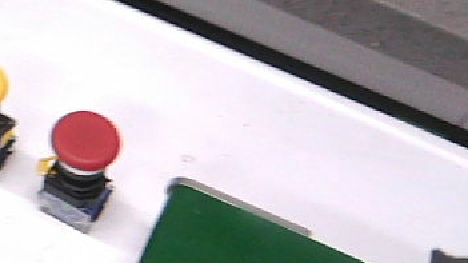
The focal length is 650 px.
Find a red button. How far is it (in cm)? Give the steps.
Location: (86, 140)
Edges: (52, 141), (119, 141)
Span in the image = 119 − 52 = 67 px
Actual span ≈ 3.6 cm
Depth = focal length × actual span / span in the image = 650 × 3.6 / 67 = 34.9 cm
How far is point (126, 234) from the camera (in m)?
0.408
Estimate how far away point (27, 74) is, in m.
0.464
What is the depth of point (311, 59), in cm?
51.0
